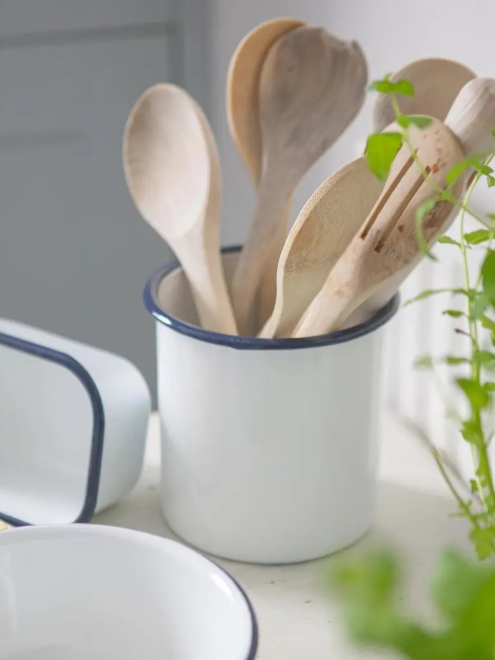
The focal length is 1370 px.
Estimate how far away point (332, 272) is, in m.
0.73
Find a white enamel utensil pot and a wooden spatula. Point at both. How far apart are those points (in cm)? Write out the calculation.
White enamel utensil pot: at (265, 430), depth ~ 75.2 cm
Wooden spatula: at (295, 134), depth ~ 80.4 cm
Difference across the image ~ 17.0 cm
Depth difference = 80.4 - 75.2 = 5.2 cm
Straight-line distance = sqrt(difference across the image**2 + depth difference**2) = sqrt(17.0**2 + 5.2**2) = 17.8 cm
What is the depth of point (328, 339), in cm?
73.7
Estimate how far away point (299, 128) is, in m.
0.80
